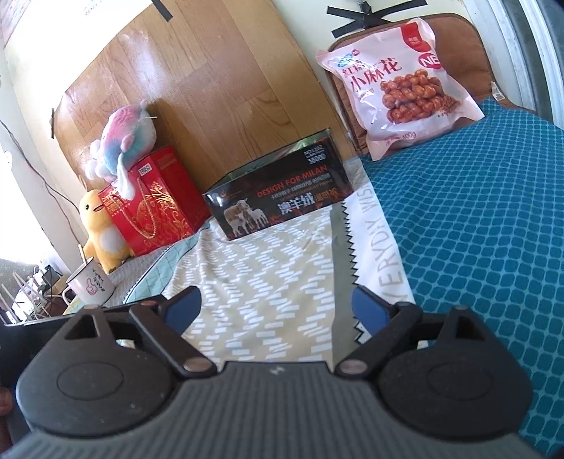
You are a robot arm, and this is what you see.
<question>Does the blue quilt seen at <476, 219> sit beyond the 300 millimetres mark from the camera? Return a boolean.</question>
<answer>False</answer>
